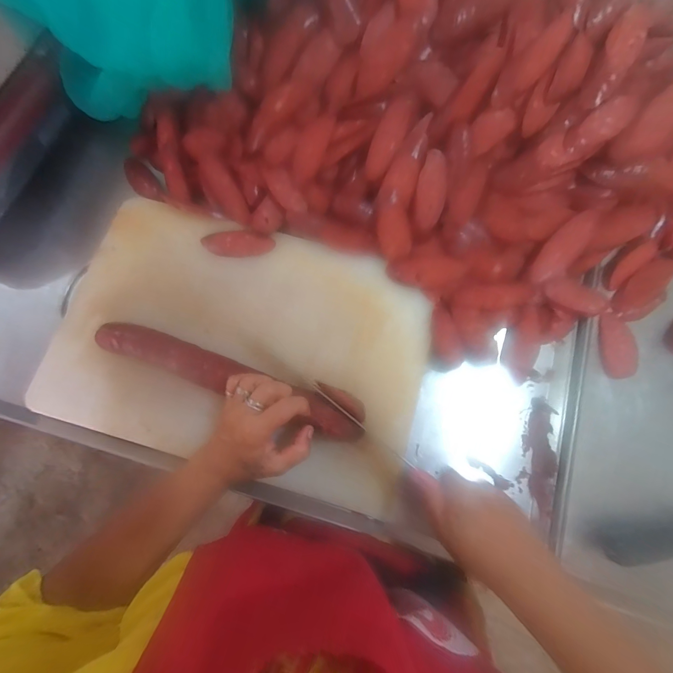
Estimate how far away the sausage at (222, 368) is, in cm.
38.9
